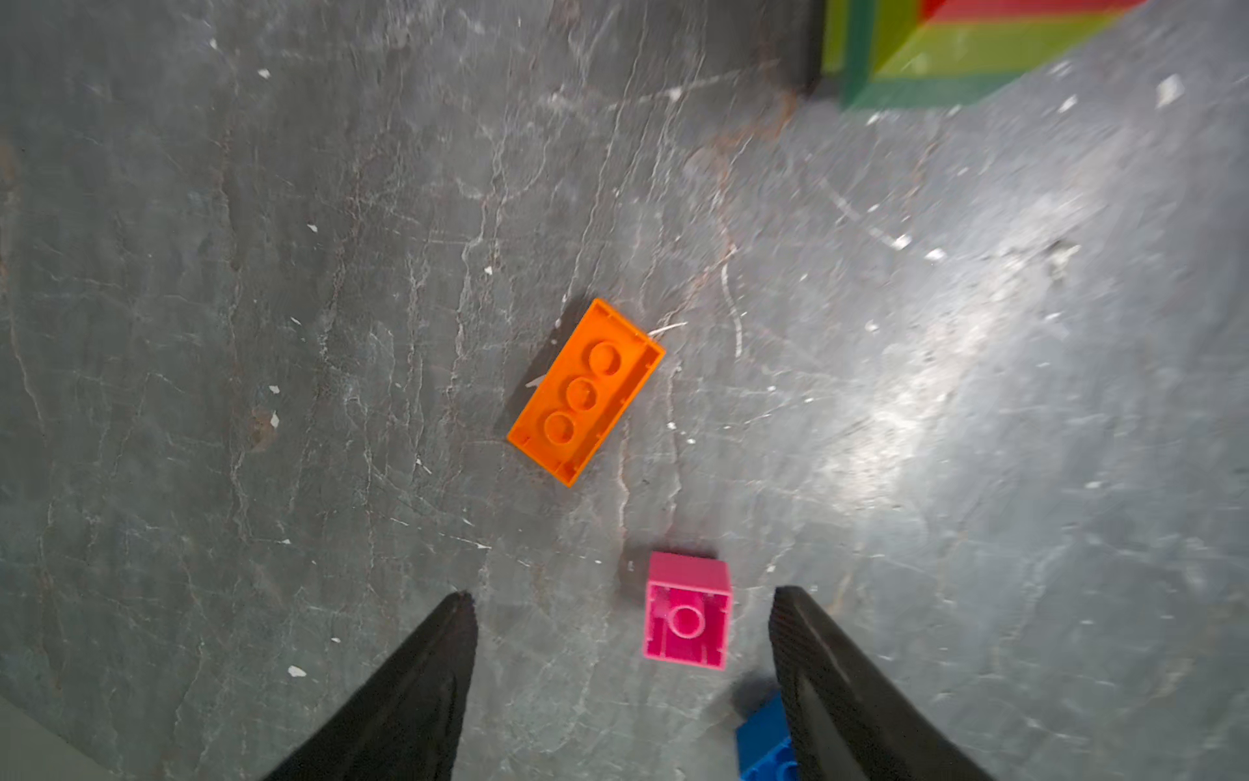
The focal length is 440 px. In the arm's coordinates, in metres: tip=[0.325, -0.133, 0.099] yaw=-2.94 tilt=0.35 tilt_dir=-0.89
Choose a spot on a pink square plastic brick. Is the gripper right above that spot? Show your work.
Pink square plastic brick: pixel (687, 584)
Going straight down, the gripper lands at: (658, 469)
Gap right in the picture ≈ 0.012 m
Gap up in the picture ≈ -0.034 m
Picture right, in the arm's axes = (cos(yaw), sin(yaw)) = (cos(-2.94), sin(-2.94)) = (-0.980, -0.200)
Picture up, in the arm's axes = (-sin(yaw), cos(yaw)) = (0.200, -0.980)
Move = gap right * picture right + gap up * picture up = 0.012 * (-0.980, -0.200) + (-0.034) * (0.200, -0.980) = (-0.019, 0.031) m
Target = tip + move = (0.325, -0.133) + (-0.019, 0.031) = (0.306, -0.102) m
Distance to move = sqrt((-0.019)^2 + 0.031^2) = 0.036 m
Lined up (within 0.02 m)? 0.036 >= 0.02, so no
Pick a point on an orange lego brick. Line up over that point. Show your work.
Orange lego brick: pixel (609, 356)
Going straight down, the gripper lands at: (658, 469)
Gap right in the picture ≈ -0.018 m
Gap up in the picture ≈ 0.045 m
Picture right, in the arm's axes = (cos(yaw), sin(yaw)) = (cos(-2.94), sin(-2.94)) = (-0.980, -0.200)
Picture up, in the arm's axes = (-sin(yaw), cos(yaw)) = (0.200, -0.980)
Move = gap right * picture right + gap up * picture up = -0.018 * (-0.980, -0.200) + 0.045 * (0.200, -0.980) = (0.027, -0.041) m
Target = tip + move = (0.325, -0.133) + (0.027, -0.041) = (0.352, -0.174) m
Distance to move = sqrt(0.027^2 + (-0.041)^2) = 0.049 m
Lined up already (within 0.02 m)? 0.049 >= 0.02, so no
